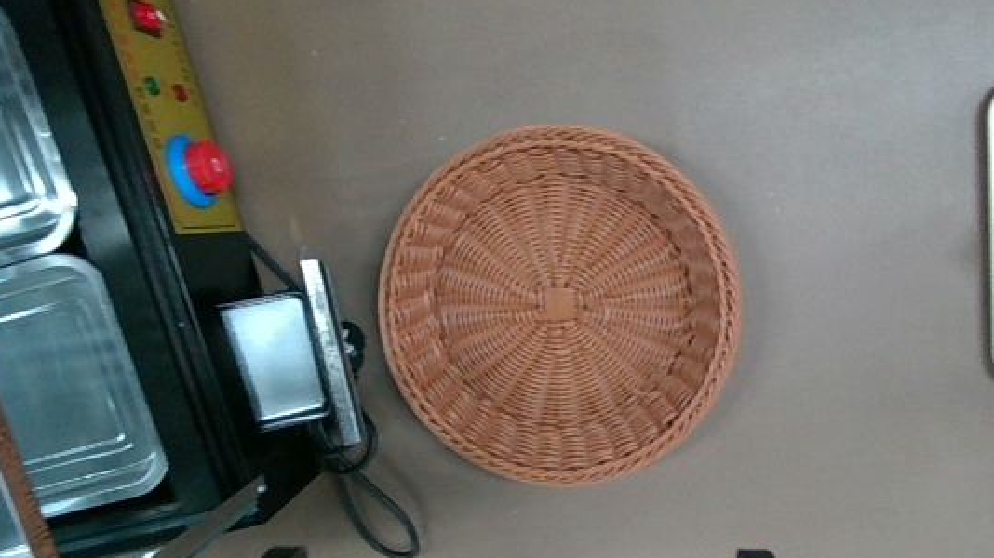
Let's figure out how wide the round reddish-brown wicker basket @ (559, 304) is.
29.0 centimeters
Quick one: depth of the round reddish-brown wicker basket @ (559, 304)?
61.5 centimeters
depth from camera for the red button @ (200, 170)
54.6 centimeters
